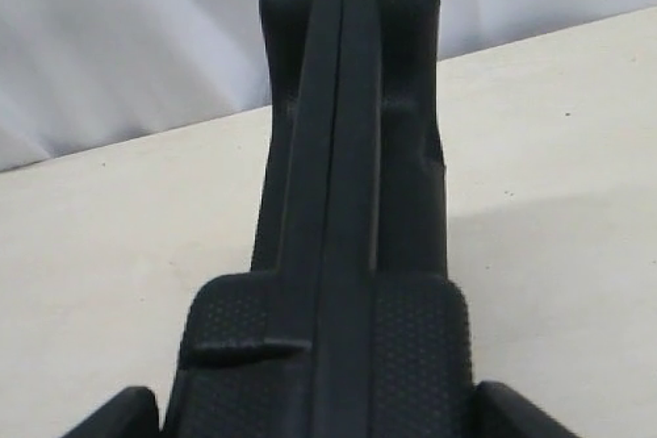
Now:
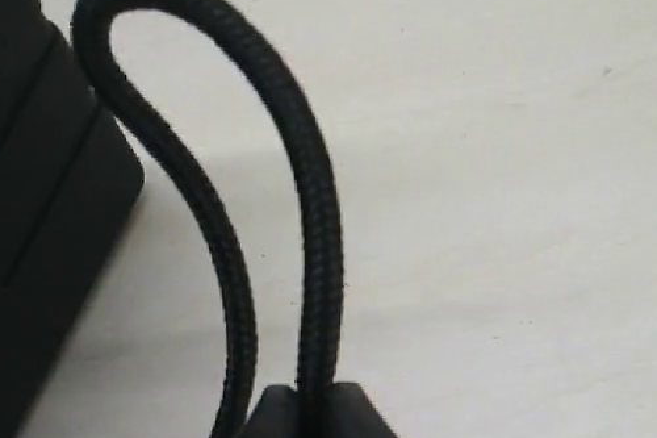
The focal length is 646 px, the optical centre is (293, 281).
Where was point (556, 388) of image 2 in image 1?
out of view
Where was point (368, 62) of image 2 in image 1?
out of view
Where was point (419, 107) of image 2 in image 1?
out of view
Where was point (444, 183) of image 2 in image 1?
out of view
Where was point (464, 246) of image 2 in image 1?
out of view
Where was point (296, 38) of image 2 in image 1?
[651, 107]
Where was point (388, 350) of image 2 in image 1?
out of view
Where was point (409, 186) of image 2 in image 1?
out of view
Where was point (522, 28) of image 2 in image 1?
out of view
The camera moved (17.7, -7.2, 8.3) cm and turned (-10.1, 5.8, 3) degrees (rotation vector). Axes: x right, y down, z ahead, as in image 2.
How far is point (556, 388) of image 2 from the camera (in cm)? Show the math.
Match in image 1: out of view, so can't triangulate
Depth by eye ≈ 22.6 cm
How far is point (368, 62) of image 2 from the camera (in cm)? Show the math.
Match in image 1: out of view, so can't triangulate
Depth by eye ≈ 30.9 cm
